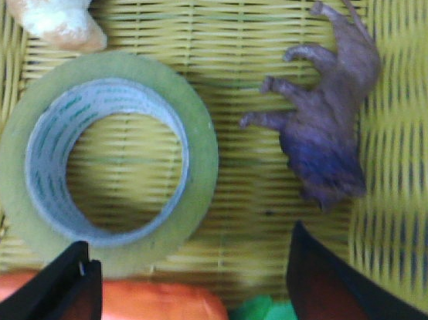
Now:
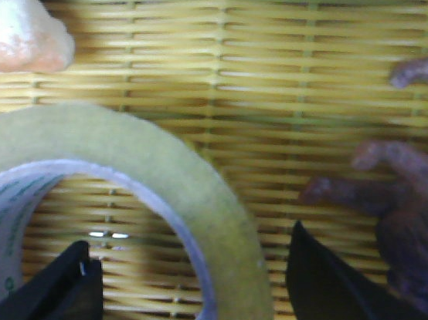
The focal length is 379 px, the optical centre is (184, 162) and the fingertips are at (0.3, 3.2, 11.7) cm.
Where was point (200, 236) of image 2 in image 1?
[180, 113]
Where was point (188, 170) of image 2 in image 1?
[174, 81]
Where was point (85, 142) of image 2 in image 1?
[121, 69]
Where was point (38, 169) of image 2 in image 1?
[95, 85]
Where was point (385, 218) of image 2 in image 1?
[283, 129]
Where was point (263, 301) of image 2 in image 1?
[212, 142]
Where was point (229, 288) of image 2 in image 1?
[195, 138]
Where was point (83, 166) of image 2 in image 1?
[119, 82]
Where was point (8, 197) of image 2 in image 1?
[70, 113]
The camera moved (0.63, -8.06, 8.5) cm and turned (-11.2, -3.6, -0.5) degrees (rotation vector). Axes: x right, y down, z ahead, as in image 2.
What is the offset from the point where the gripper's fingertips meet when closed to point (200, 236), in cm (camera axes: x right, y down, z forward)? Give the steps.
Same point in image 1: (180, 113)
Lens distortion: small
Without the rotation = (180, 113) rotated by (11.2, 3.6, 0.5) degrees = (205, 35)
Disparity in y = 35 - 236 = -201 px
Pixels from centre = 35 - 162 = -127 px
Depth = (focal length * move down - pixels from centre * move ahead) / disparity = (379 * (-8.06) - (-127) * 8.5) / (-201) = (-3054.74 - (-1079.5)) / (-201) = -1975.24 / (-201) = 9.8 cm
Right of the camera = (x - centre x) * depth / focal length = (200 - 184) * 9.8 / 379 = 0.4 cm
Down from the camera = (y - centre y) * depth / focal length = (236 - 162) * 9.8 / 379 = 1.9 cm
From the fingertips = (right, down, depth) - fingertips = (0.4, 1.9, 9.8) - (0.3, 3.2, 11.7) = (0.1, -1.3, -1.9) cm
Between the fingers? no
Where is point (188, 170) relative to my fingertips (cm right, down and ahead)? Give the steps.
Same point in image 1: (174, 81)
Lens distortion: small
Without the rotation = (174, 81) rotated by (11.2, 3.6, 0.5) degrees = (199, -1)
Disparity in y = -1 - 170 = -171 px
Pixels from centre = -1 - 162 = -163 px
Depth = (focal length * move down - pixels from centre * move ahead) / disparity = (379 * (-8.06) - (-163) * 8.5) / (-171) = (-3054.74 - (-1385.5)) / (-171) = -1669.24 / (-171) = 9.8 cm
Right of the camera = (x - centre x) * depth / focal length = (188 - 184) * 9.8 / 379 = 0.1 cm
Down from the camera = (y - centre y) * depth / focal length = (170 - 162) * 9.8 / 379 = 0.2 cm
From the fingertips = (right, down, depth) - fingertips = (0.1, 0.2, 9.8) - (0.3, 3.2, 11.7) = (-0.2, -3.0, -1.9) cm
Between the fingers? no
